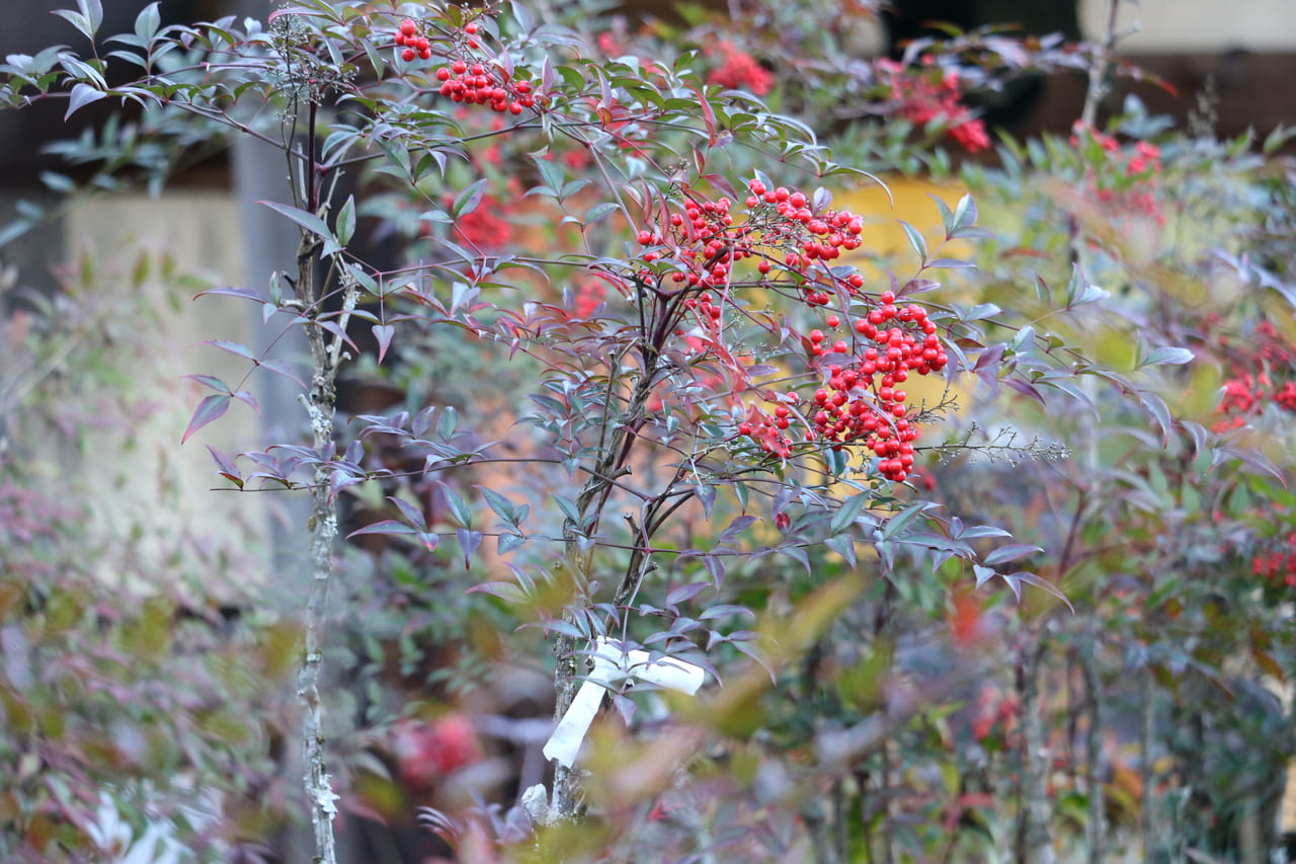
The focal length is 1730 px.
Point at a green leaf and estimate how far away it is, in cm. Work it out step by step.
Pixel: (308, 225)
Endpoints: (258, 202), (341, 246)
Size in the image = sqrt((341 - 258)**2 + (246 - 202)**2) = 94 px
True size ~ 4.4 cm
Distance from the camera = focal length * true size / size in the image = 1730 * 4.4 / 94 = 81.0 cm
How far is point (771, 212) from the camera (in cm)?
79.7
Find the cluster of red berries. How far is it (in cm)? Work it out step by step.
Pixel: (815, 281)
Endpoints: (691, 198), (911, 472)
Size in the image = sqrt((911 - 691)**2 + (472 - 198)**2) = 351 px
True size ~ 16.2 cm
Distance from the camera = focal length * true size / size in the image = 1730 * 16.2 / 351 = 79.8 cm
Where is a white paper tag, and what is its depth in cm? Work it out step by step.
Pixel: (610, 680)
Endpoints: (545, 744), (674, 657)
Size in the image = sqrt((674 - 545)**2 + (744 - 657)**2) = 156 px
True size ~ 7.1 cm
Distance from the camera = focal length * true size / size in the image = 1730 * 7.1 / 156 = 78.7 cm
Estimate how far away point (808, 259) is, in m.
0.81
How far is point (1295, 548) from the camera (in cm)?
111.1
